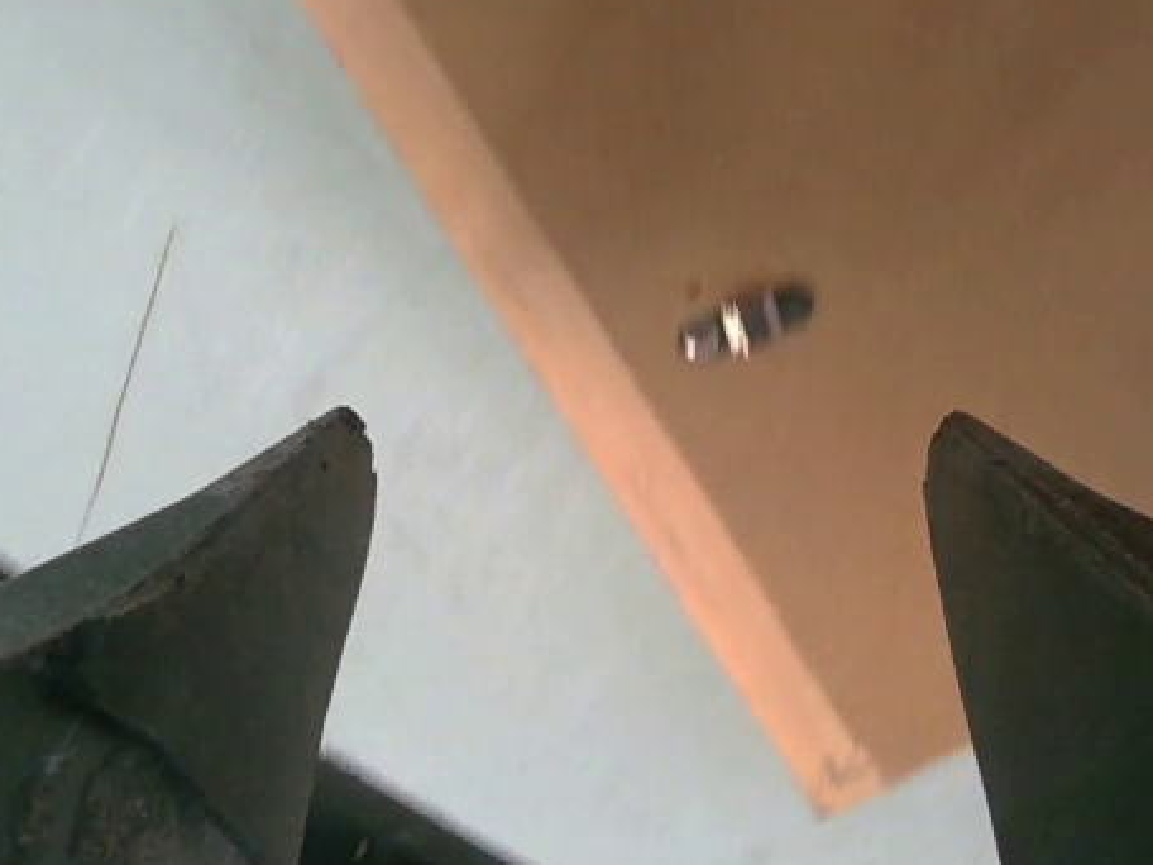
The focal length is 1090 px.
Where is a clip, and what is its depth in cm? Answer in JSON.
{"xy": [747, 317], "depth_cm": 18.4}
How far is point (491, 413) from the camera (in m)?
0.205
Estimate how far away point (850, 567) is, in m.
0.205
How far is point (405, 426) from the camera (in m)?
0.204
